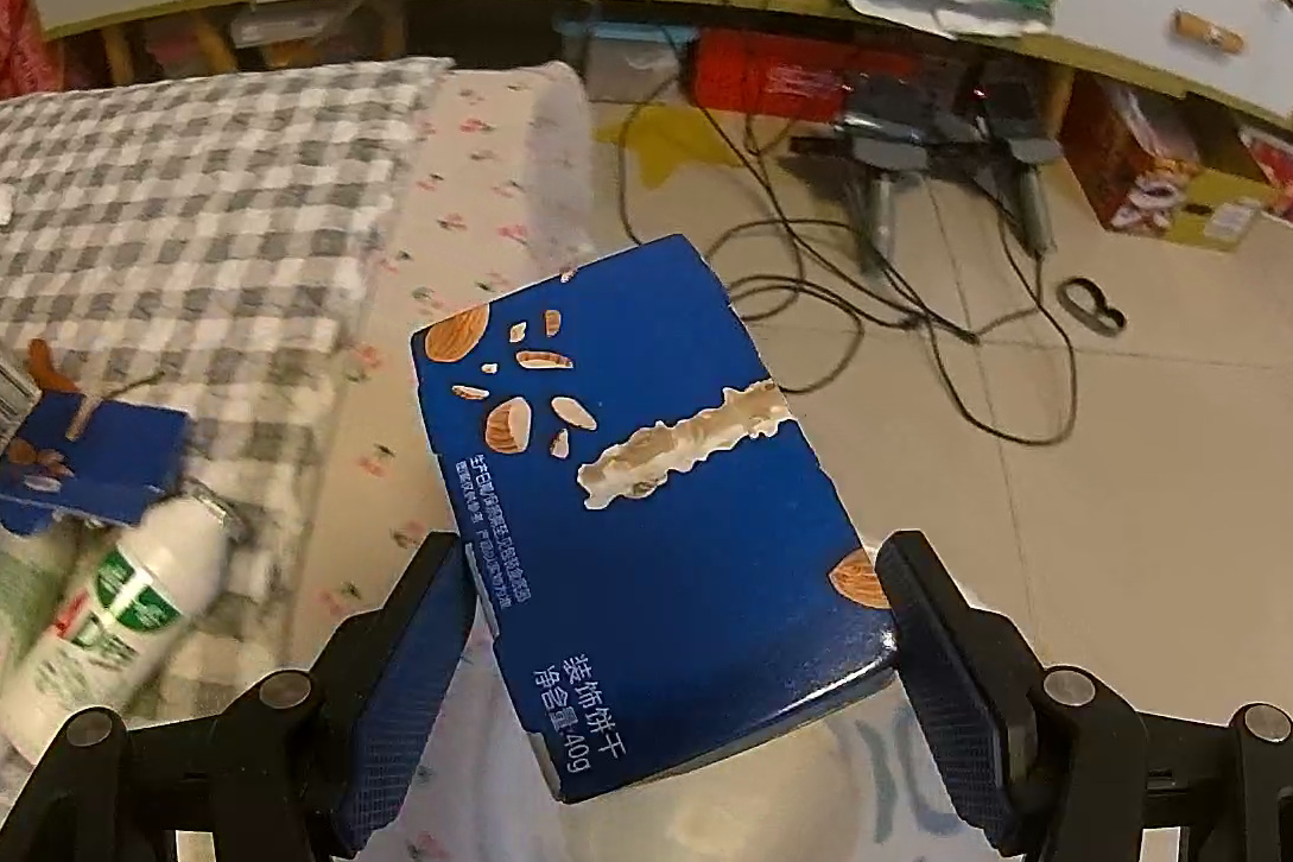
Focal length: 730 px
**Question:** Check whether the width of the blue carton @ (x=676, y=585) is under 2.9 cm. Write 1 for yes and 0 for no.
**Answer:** 0

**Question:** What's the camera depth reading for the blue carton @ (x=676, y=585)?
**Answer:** 10.6 cm.

